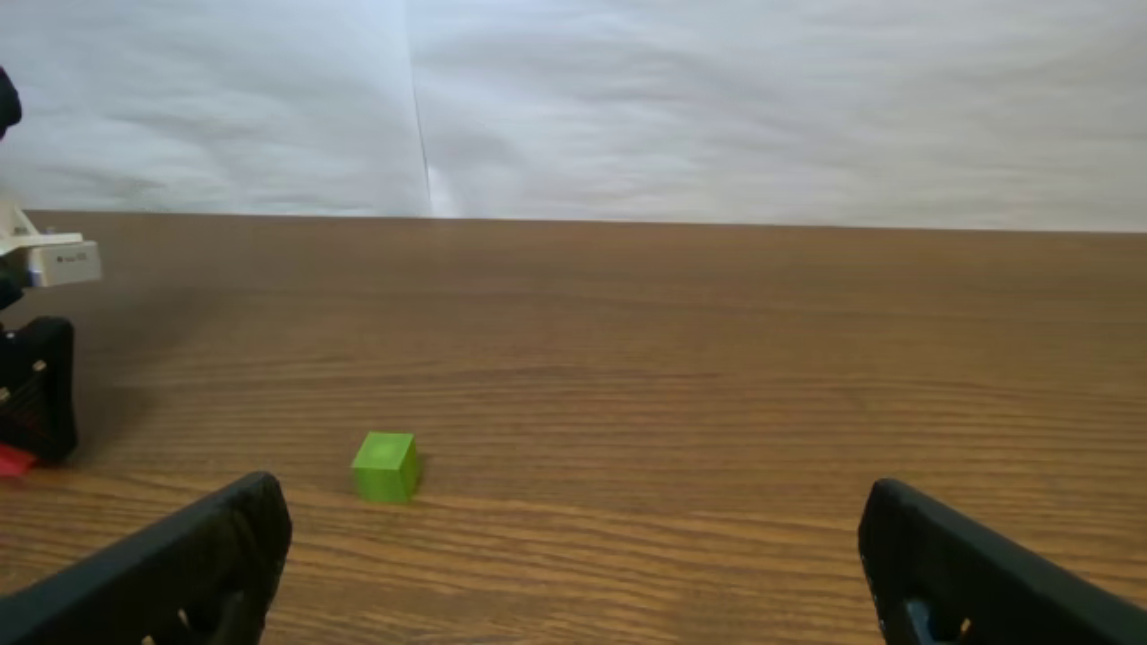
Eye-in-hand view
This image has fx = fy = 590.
(1) How wide is the green cube seen at (388, 464), for grasping purposes, in inches?
Solution: 1.4
(2) How far away does the green cube seen at (388, 464) sit from the point where this was shot, in inches?
Solution: 12.0
